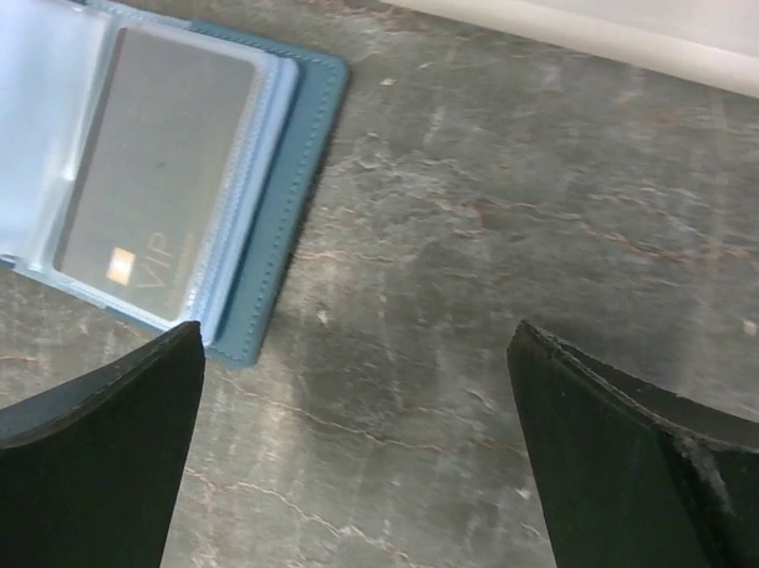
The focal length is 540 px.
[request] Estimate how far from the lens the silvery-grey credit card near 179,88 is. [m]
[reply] Looks like 0.171 meters.
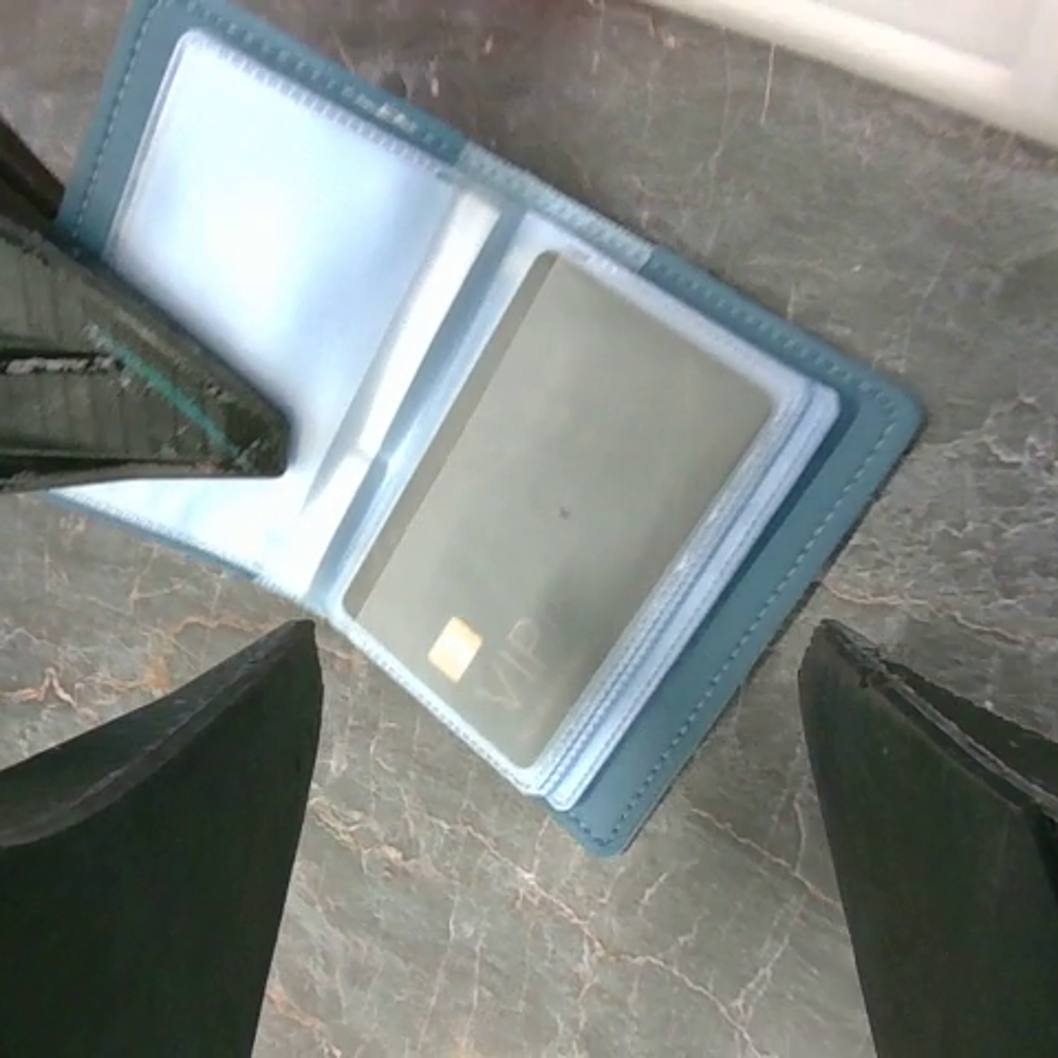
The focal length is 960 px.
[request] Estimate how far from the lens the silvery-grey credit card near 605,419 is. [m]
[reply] Looks like 0.178 meters.
